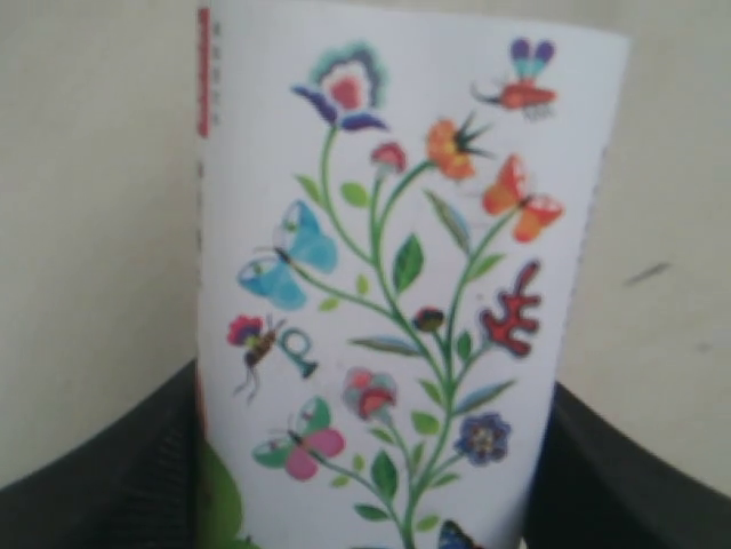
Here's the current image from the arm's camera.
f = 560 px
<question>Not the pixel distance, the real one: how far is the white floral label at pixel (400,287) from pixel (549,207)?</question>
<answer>22 mm.</answer>
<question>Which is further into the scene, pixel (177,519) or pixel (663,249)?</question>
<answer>Pixel (663,249).</answer>
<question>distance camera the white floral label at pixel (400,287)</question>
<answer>73 mm.</answer>
